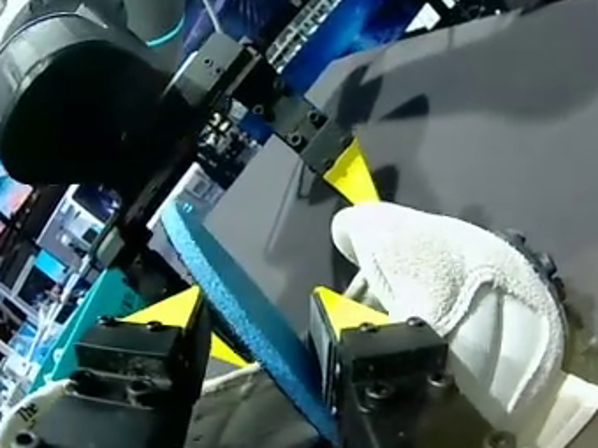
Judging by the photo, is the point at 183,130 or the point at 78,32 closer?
the point at 78,32

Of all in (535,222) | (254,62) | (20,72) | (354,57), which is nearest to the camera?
(20,72)

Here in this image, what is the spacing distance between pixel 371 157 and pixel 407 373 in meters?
0.336

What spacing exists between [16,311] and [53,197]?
71.03 inches

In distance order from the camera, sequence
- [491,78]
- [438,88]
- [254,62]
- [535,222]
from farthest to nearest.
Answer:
[438,88] > [491,78] > [535,222] > [254,62]

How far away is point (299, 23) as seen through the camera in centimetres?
219.4

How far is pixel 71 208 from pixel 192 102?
17.587ft

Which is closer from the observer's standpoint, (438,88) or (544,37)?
(544,37)

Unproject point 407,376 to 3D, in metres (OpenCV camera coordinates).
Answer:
(0.025, 0.036, 0.079)

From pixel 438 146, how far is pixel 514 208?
12.0 centimetres

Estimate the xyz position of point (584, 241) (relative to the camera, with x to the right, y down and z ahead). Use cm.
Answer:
(14.3, 1.7, 14.7)

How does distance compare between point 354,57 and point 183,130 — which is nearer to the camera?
point 183,130

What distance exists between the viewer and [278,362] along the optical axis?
0.101m

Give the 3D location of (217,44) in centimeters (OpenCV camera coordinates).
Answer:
(-3.5, -7.5, 14.2)

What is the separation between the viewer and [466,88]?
30.9 centimetres

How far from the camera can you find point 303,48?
218.1 centimetres

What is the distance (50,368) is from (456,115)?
803 millimetres

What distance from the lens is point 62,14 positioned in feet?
0.336

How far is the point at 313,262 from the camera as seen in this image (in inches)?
14.36

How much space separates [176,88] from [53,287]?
18.138ft

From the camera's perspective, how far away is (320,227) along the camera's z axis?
1.299ft

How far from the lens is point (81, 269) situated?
14.524ft

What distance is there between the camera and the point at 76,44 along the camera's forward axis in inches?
3.82
